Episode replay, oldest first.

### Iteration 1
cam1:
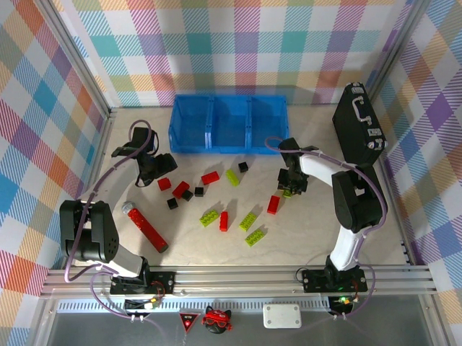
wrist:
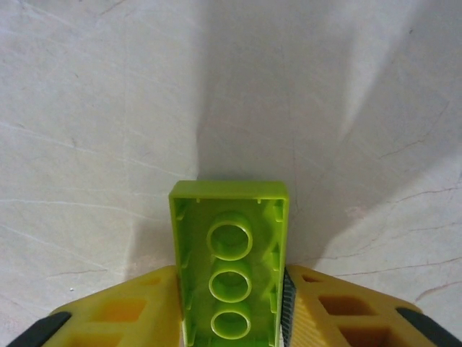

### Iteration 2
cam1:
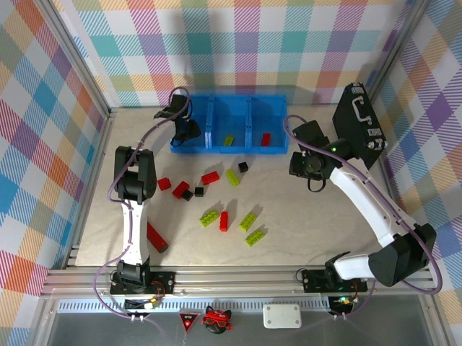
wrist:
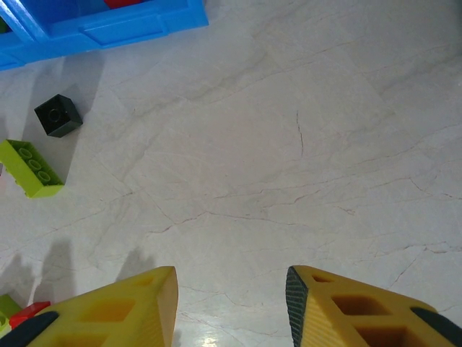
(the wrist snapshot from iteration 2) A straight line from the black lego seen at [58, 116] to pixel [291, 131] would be 23.7 cm long.

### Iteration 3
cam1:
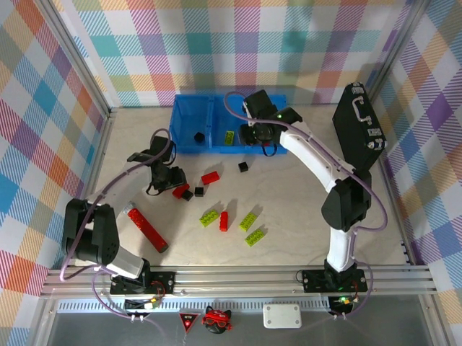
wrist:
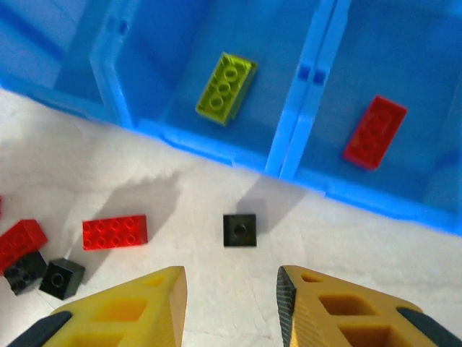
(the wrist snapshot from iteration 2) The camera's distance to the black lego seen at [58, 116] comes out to 28.6 cm.
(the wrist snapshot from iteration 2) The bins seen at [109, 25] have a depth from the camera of 24.9 cm.
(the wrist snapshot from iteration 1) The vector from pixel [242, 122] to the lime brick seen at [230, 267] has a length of 4.2 cm.
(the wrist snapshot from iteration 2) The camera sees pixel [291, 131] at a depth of 28.4 cm.
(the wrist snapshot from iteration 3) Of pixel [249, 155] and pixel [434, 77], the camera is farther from pixel [434, 77].
